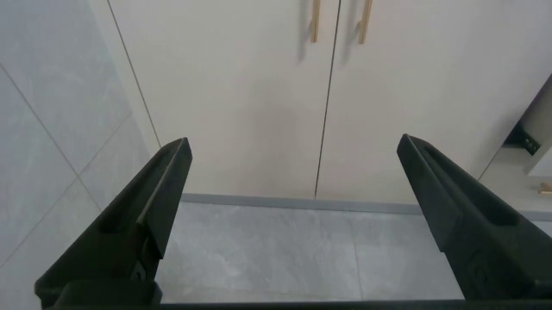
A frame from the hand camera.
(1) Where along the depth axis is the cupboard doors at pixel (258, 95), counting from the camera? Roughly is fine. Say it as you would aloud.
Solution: Twenty-two inches
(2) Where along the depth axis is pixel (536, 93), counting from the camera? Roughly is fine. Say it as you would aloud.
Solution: Twenty inches
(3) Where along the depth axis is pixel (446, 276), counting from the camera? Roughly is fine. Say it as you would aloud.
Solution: Twenty-eight inches
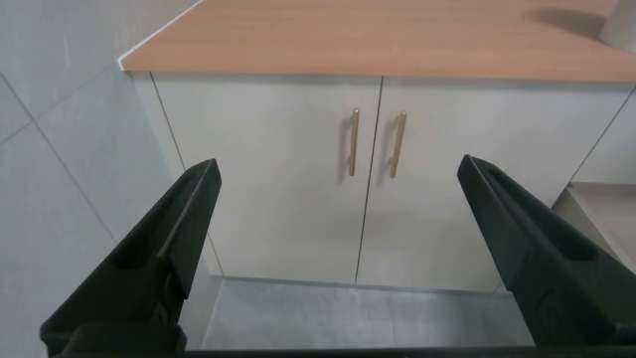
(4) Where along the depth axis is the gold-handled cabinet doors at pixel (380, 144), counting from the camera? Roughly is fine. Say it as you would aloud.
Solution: Twenty-three inches
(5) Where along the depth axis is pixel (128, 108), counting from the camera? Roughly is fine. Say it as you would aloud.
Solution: Twenty-one inches
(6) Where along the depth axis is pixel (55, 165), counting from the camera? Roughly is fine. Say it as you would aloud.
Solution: Sixteen inches
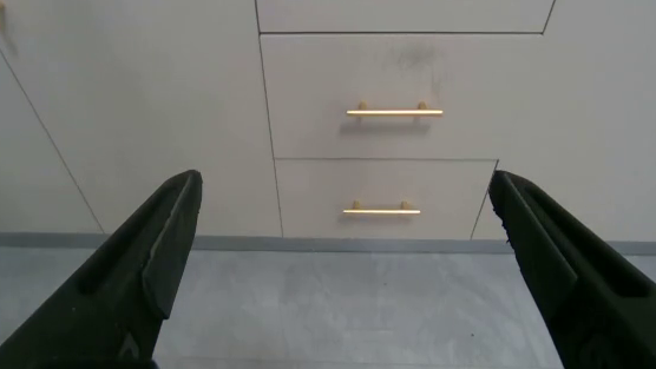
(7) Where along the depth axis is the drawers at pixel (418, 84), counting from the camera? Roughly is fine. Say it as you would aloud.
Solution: Twenty-three inches
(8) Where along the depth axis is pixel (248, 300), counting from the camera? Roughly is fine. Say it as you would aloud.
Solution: Thirty-one inches
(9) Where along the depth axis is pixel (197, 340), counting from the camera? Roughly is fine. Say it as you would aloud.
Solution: Twenty-nine inches
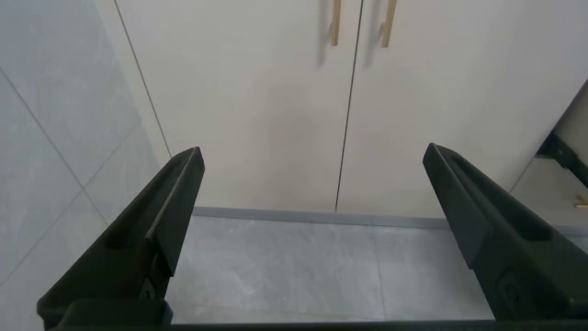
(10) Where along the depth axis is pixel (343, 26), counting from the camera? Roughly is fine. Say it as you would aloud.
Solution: Eighteen inches
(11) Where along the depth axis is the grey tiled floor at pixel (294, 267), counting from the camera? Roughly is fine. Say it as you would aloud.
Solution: Thirty-one inches
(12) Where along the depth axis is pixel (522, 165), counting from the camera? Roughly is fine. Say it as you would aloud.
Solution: Twenty-four inches
